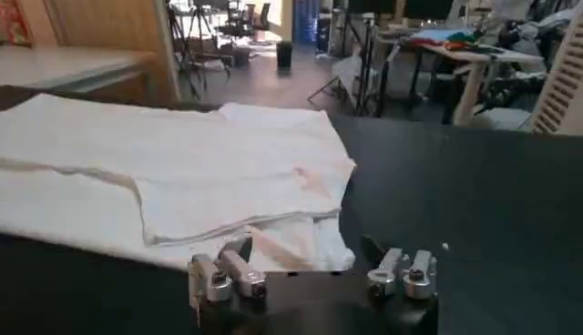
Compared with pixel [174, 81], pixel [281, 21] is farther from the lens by 469 centimetres.
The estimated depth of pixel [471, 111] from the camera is 153 centimetres.
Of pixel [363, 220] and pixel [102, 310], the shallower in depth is pixel [102, 310].
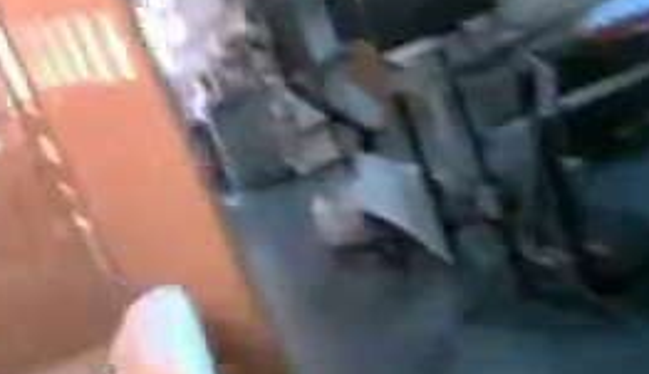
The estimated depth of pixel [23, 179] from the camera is 126 centimetres.
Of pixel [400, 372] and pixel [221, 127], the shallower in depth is pixel [400, 372].
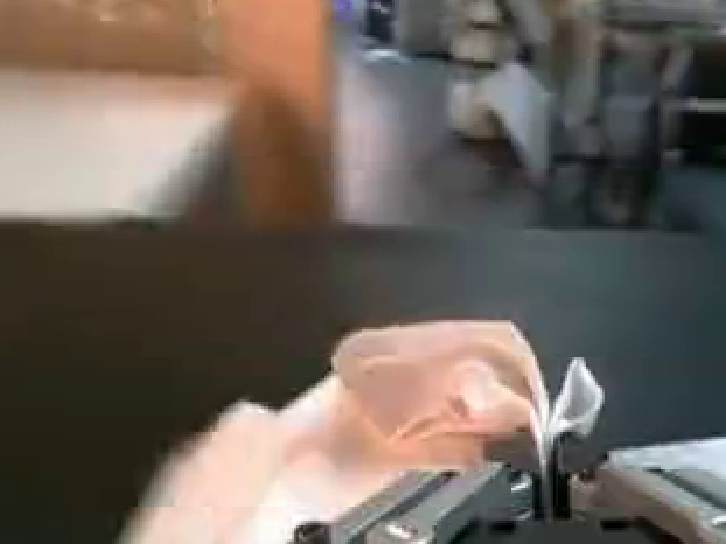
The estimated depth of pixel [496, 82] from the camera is 355 centimetres.
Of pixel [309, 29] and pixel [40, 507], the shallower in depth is pixel [40, 507].
